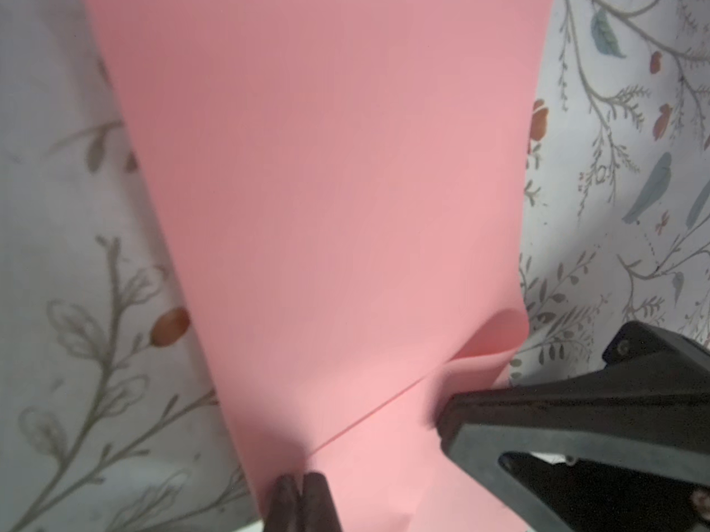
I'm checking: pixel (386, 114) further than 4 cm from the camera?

Yes

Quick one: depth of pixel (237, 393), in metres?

Depth: 0.075 m.

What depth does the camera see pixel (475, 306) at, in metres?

Depth: 0.118 m.

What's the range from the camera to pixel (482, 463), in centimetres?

Depth: 11.6 cm.

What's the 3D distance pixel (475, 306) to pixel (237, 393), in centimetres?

approx 7.5 cm

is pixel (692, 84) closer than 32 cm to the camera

Yes

